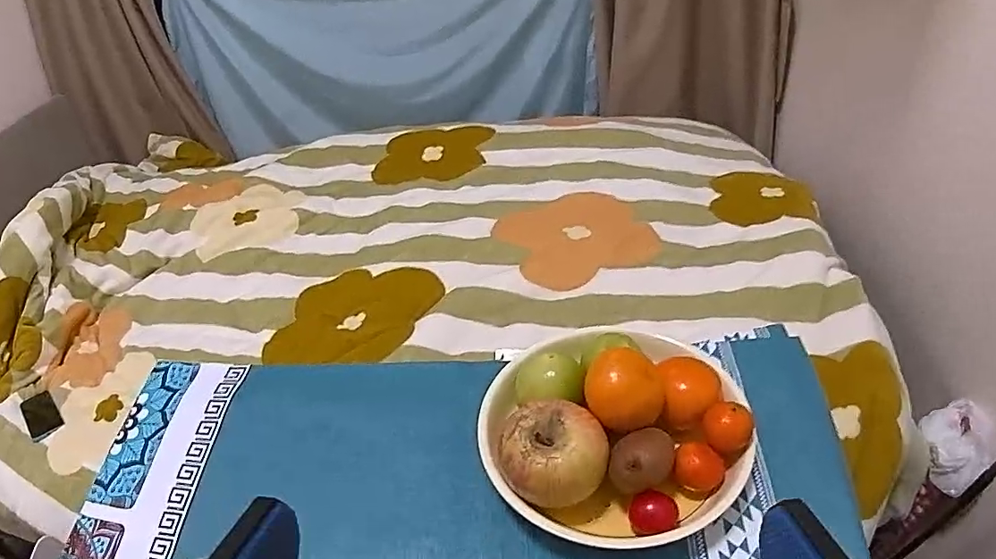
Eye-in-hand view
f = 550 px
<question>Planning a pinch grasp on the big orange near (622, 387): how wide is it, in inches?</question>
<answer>2.1</answer>
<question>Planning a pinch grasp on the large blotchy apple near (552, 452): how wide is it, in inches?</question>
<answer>2.7</answer>
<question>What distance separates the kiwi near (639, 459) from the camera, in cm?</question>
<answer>32.6</answer>
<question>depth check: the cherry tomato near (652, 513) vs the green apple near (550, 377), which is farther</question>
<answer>green apple</answer>
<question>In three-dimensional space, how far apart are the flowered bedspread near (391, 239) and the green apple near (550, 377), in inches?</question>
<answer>26.3</answer>
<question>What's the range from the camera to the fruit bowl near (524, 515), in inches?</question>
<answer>13.1</answer>
